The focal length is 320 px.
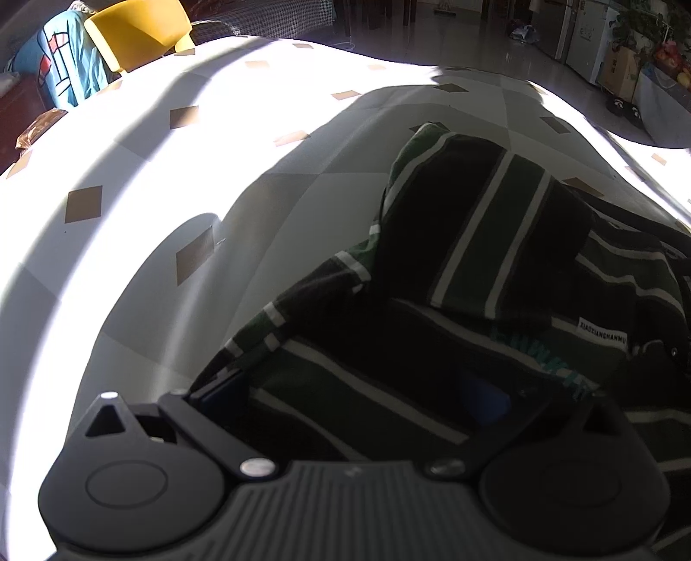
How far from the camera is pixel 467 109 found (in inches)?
13.27

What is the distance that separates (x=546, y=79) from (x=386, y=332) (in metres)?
2.740

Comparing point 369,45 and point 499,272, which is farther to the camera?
point 369,45

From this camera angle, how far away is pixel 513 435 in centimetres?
7.0

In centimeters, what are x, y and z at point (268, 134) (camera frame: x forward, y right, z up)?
(34.4, -10.1, 19.6)

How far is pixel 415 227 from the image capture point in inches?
7.02

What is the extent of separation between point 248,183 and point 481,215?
8.46 inches

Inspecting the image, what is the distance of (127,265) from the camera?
0.239 metres

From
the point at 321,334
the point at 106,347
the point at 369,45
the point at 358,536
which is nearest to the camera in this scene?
the point at 358,536

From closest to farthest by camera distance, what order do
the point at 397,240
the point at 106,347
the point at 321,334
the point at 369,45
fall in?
the point at 321,334 < the point at 397,240 < the point at 106,347 < the point at 369,45

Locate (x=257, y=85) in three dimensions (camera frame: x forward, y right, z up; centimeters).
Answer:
(39.5, -14.3, 32.1)

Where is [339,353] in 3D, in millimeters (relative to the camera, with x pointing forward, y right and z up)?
(148, -6, -26)

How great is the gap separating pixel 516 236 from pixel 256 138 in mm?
309

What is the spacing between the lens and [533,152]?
29.7 centimetres

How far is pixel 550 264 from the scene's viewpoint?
0.560 feet

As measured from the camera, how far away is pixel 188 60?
39.6 centimetres

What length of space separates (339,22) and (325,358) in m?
2.134

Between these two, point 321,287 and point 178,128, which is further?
point 178,128

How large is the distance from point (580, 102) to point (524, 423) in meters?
2.221

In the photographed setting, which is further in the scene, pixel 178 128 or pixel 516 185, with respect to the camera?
pixel 178 128

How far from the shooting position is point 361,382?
0.143 metres

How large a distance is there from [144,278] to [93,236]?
8.3 cm

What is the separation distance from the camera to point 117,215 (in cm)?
25.4
